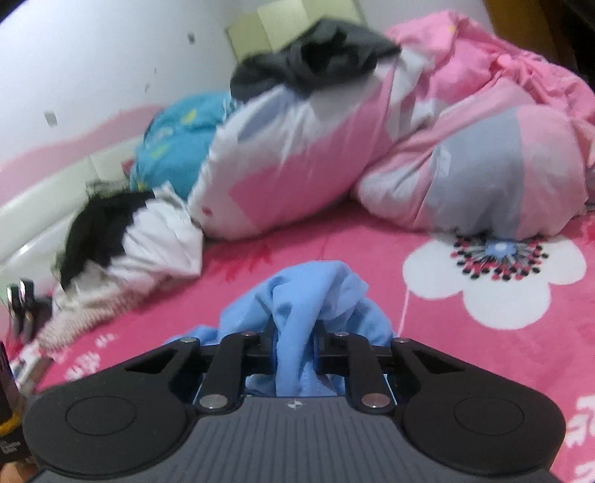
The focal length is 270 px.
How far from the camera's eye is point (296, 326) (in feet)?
0.327

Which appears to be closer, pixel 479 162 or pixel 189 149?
pixel 479 162

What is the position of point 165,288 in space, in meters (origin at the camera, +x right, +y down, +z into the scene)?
(-0.232, 0.058, 0.463)

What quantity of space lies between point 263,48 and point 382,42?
1891mm

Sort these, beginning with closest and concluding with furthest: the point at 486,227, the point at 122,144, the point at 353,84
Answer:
the point at 486,227, the point at 353,84, the point at 122,144

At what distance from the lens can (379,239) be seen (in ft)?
1.239

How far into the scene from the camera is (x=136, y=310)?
0.432 m

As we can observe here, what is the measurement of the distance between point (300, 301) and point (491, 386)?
73mm

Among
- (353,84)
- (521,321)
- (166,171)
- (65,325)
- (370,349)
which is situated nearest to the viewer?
(370,349)

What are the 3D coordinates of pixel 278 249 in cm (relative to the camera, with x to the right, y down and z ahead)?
(-2.7, -1.0, 45.7)

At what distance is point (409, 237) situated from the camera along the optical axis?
354mm

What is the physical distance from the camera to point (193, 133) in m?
0.620

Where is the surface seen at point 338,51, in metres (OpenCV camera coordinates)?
(0.062, -0.292, 0.315)

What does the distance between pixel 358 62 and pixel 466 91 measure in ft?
0.700

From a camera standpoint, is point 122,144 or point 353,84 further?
point 122,144

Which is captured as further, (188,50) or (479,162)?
(188,50)

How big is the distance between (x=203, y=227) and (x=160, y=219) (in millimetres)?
87

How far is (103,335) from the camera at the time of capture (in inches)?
15.17

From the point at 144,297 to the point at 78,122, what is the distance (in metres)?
1.079

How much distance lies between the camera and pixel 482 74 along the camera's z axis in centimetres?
35.9

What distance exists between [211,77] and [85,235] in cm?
172.8

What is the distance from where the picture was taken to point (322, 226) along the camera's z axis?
467mm

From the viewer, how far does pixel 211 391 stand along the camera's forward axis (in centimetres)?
6.0
